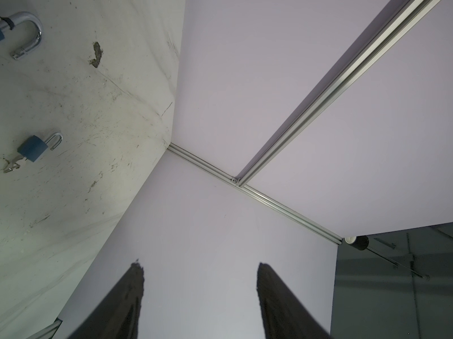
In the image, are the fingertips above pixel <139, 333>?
Yes.
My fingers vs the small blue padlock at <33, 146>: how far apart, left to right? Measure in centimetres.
Roughly 19.9 centimetres left.
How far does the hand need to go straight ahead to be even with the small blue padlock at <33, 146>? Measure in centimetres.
About 15.4 centimetres.
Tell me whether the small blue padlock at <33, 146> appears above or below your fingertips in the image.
The small blue padlock at <33, 146> appears above the fingertips in the image.
